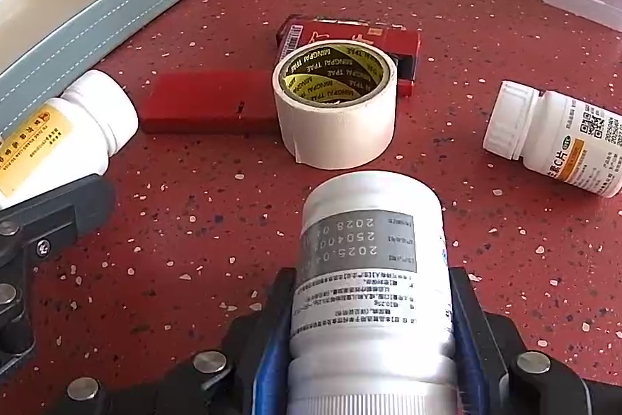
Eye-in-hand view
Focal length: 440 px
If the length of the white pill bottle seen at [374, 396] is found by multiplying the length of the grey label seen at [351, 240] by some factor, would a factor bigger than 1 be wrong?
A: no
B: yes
A
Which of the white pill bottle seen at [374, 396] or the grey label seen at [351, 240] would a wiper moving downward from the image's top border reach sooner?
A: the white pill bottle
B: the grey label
B
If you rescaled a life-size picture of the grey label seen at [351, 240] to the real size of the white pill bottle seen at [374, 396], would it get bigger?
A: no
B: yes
B
